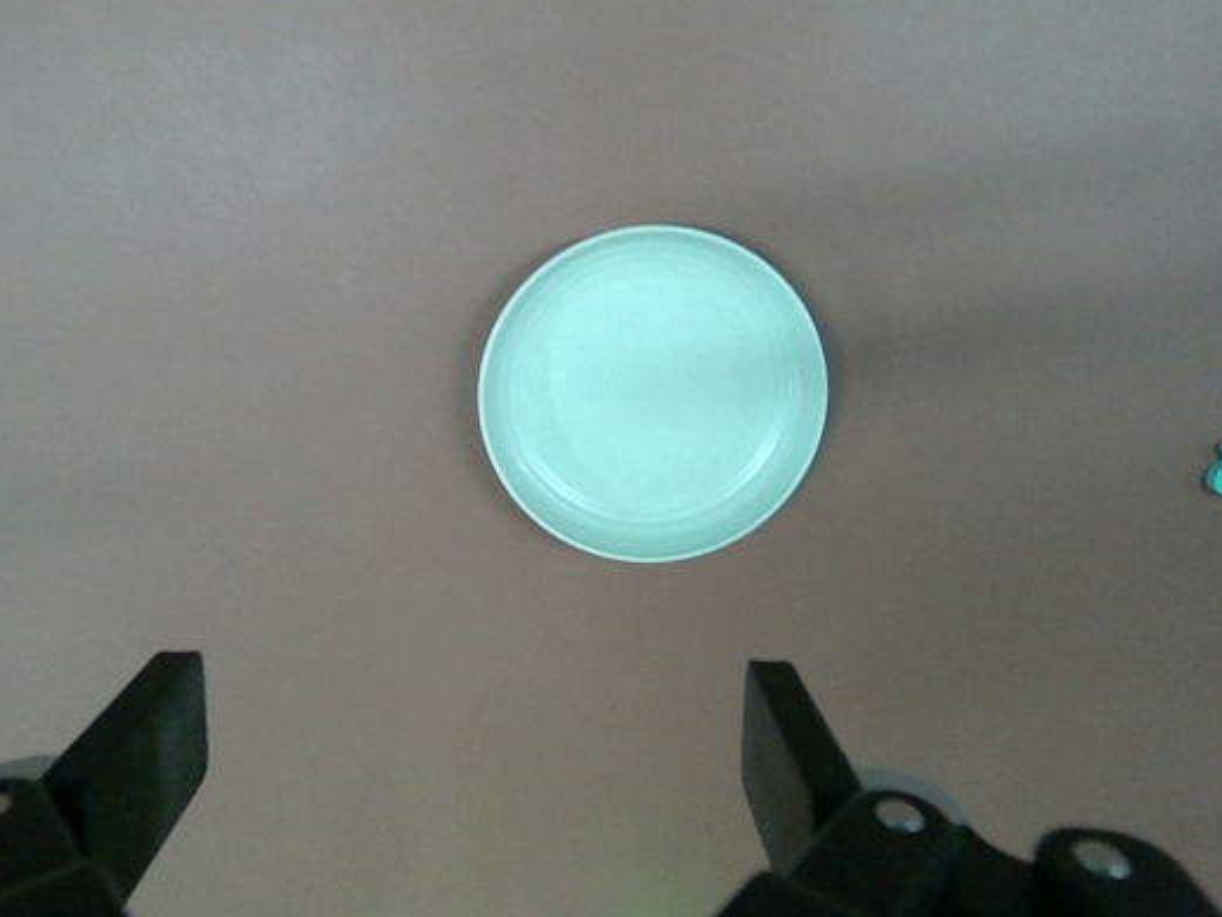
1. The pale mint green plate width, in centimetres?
20.0 centimeters
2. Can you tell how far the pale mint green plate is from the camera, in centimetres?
54.2 centimeters
